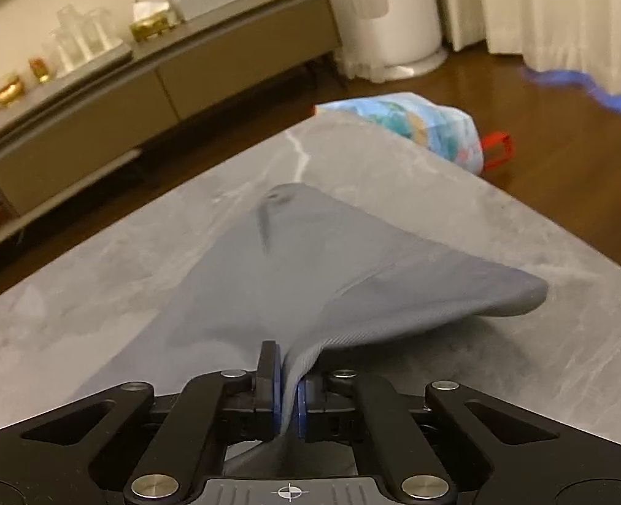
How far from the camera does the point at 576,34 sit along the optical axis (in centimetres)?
112.3

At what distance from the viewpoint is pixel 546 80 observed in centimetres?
126.9

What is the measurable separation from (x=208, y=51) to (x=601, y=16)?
3.815 feet

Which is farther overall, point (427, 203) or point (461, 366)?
point (427, 203)

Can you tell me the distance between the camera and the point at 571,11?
1.081 meters

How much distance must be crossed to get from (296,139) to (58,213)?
1325 millimetres

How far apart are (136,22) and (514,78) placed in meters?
1.248

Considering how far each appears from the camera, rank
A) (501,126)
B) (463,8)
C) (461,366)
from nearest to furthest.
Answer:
(461,366) → (501,126) → (463,8)

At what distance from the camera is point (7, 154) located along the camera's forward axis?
107.6 cm

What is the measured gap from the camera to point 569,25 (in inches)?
43.93

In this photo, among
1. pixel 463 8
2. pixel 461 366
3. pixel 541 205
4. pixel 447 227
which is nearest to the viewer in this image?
pixel 461 366

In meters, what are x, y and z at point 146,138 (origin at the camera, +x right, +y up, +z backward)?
(-0.485, 0.340, -1.272)

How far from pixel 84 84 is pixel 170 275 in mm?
1115

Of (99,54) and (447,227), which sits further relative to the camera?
(99,54)

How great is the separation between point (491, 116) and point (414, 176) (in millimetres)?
1027

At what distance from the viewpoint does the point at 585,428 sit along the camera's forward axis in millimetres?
160

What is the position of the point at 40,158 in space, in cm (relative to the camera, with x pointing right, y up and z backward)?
(-77.2, 27.3, -113.5)

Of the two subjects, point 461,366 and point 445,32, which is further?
point 445,32

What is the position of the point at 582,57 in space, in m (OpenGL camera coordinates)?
(0.854, 0.608, -1.159)

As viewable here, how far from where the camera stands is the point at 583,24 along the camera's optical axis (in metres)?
1.074

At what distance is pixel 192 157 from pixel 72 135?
0.396 meters

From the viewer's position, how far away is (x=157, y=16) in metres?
1.299

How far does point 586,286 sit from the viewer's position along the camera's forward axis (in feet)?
0.690
